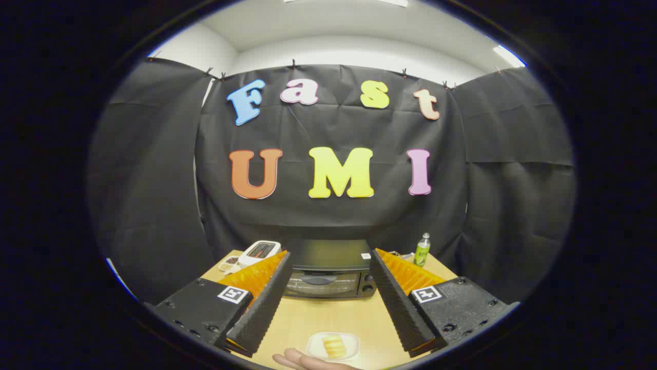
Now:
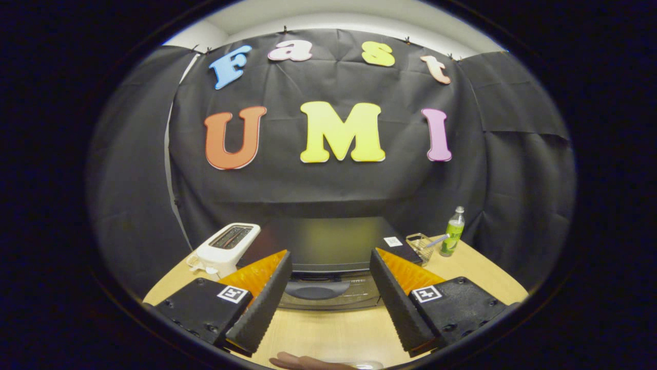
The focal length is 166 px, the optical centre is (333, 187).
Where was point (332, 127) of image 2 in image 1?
[333, 170]
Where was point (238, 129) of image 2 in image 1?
[260, 167]
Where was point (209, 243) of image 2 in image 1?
[246, 254]
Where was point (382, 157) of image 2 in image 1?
[371, 194]
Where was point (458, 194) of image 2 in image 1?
[437, 220]
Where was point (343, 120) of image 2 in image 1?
[341, 164]
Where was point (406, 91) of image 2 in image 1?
[396, 132]
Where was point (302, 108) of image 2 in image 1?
[310, 152]
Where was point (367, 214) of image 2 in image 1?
[358, 236]
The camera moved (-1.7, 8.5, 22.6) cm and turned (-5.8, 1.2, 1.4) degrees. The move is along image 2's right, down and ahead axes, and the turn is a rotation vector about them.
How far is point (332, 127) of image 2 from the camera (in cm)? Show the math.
In image 1: (333, 170)
Lens distortion: too large to triangulate
Estimated depth ≈ 63.2 cm
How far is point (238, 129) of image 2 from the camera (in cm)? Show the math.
In image 1: (260, 167)
Lens distortion: too large to triangulate
Estimated depth ≈ 58.3 cm
